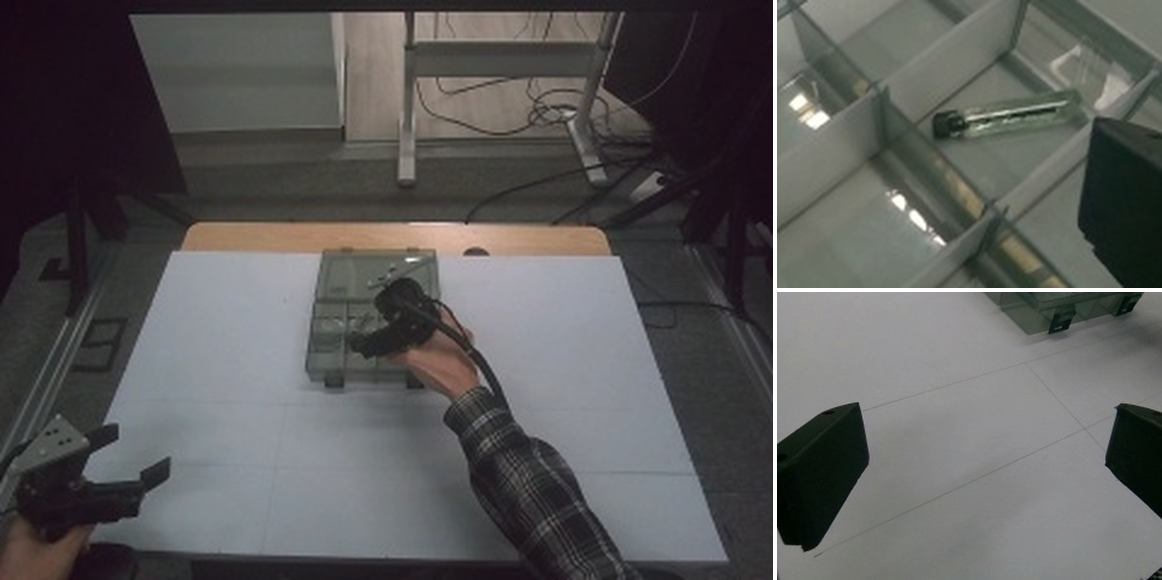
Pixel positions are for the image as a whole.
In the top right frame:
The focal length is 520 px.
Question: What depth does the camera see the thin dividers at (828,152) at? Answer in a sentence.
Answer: The camera sees the thin dividers at (828,152) at a depth of 15.6 cm.

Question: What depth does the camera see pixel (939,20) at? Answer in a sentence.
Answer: The camera sees pixel (939,20) at a depth of 21.4 cm.

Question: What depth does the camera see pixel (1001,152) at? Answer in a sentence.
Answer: The camera sees pixel (1001,152) at a depth of 19.1 cm.

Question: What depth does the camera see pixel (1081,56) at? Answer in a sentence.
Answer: The camera sees pixel (1081,56) at a depth of 21.1 cm.

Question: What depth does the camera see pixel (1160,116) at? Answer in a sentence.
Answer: The camera sees pixel (1160,116) at a depth of 20.1 cm.

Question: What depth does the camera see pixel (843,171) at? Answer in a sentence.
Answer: The camera sees pixel (843,171) at a depth of 17.4 cm.

